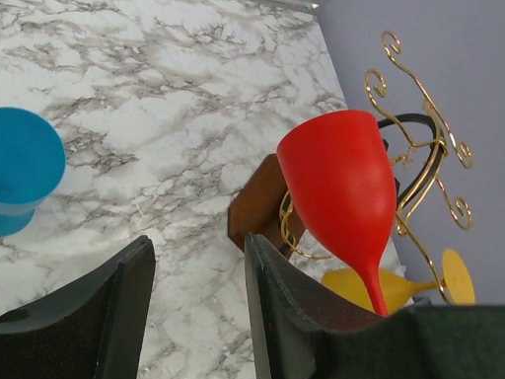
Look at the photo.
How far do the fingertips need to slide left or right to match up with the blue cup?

7.5 inches to the left

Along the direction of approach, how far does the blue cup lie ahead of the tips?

about 7.4 inches

